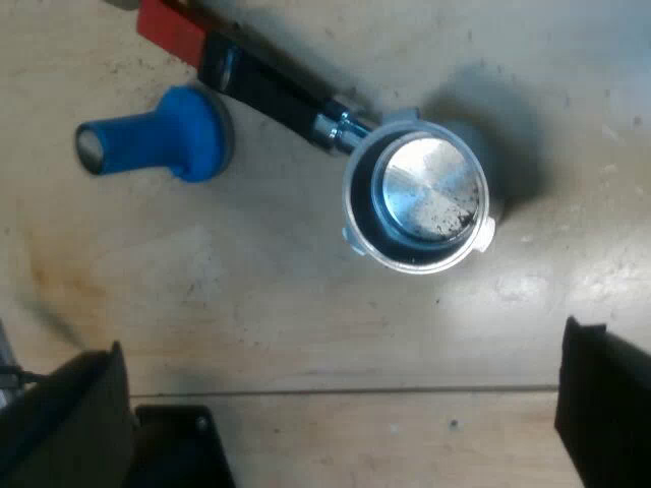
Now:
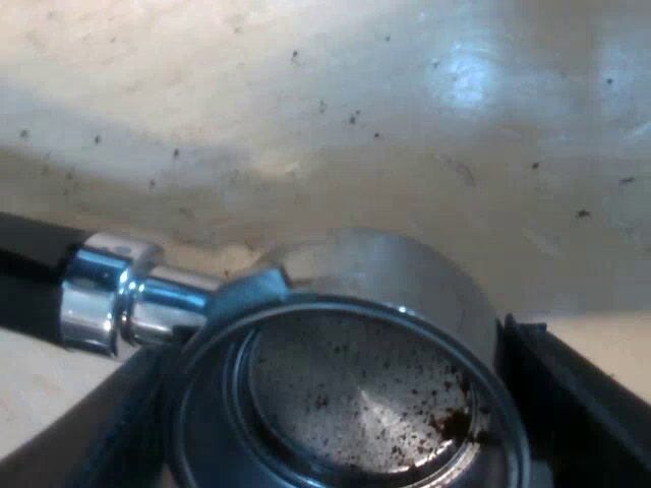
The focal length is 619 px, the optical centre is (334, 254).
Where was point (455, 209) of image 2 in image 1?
[556, 116]
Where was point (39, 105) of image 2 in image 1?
[317, 69]
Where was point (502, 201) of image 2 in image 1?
[586, 109]
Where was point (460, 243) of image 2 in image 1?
[559, 138]
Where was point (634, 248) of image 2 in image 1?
out of view
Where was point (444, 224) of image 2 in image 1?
[549, 126]
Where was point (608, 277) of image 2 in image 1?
out of view
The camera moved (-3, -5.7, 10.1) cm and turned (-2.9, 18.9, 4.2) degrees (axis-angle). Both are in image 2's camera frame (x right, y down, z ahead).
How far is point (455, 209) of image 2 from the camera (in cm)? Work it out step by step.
In image 1: (556, 116)
Lens distortion: small
With the camera's turn undone = (556, 116) rotated by (2.9, -18.9, -4.2) degrees = (333, 83)
Shift in y = 83 - 209 = -126 px
Pixels from centre = 83 - 254 = -171 px
Depth = (focal length * move down - pixels from centre * move ahead) / shift = (619 * (-5.7) - (-171) * 10.1) / (-126) = (-3528.3 - (-1727.1)) / (-126) = -1801.2 / (-126) = 14.3 cm
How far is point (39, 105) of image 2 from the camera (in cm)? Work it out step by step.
In image 1: (317, 69)
Lens distortion: small
With the camera's turn undone = (317, 69) rotated by (2.9, -18.9, -4.2) degrees = (84, 29)
Shift in y = 29 - 105 = -76 px
Pixels from centre = 29 - 254 = -225 px
Depth = (focal length * move down - pixels from centre * move ahead) / shift = (619 * (-5.7) - (-225) * 10.1) / (-76) = (-3528.3 - (-2272.5)) / (-76) = -1255.8 / (-76) = 16.5 cm
